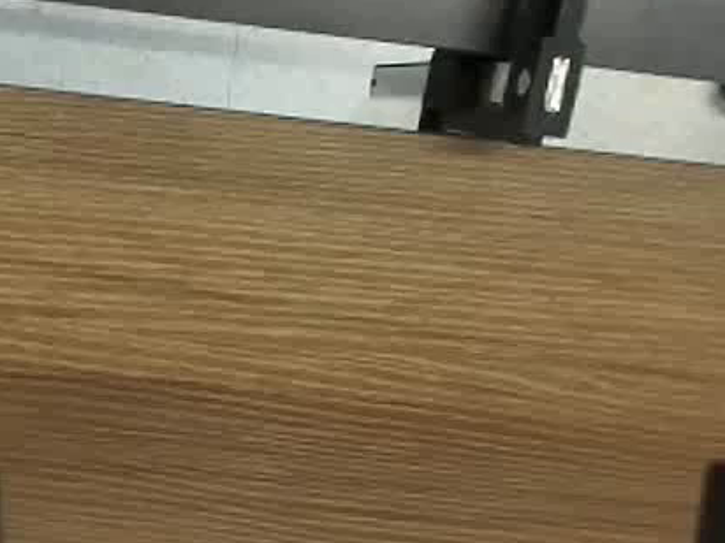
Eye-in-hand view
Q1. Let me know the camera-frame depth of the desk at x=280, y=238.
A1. about 0.504 metres

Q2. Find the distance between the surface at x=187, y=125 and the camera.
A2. about 0.490 metres

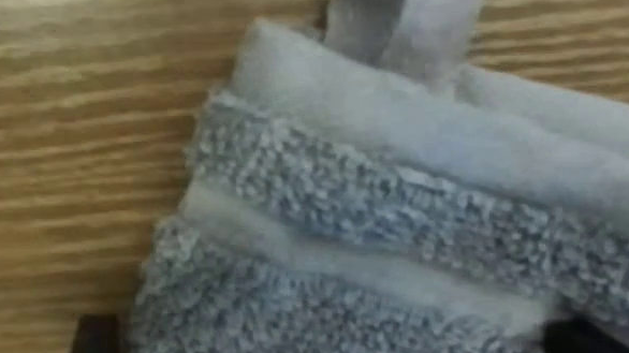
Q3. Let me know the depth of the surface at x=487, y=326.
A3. about 0.154 metres

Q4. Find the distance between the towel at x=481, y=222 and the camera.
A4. about 0.151 metres

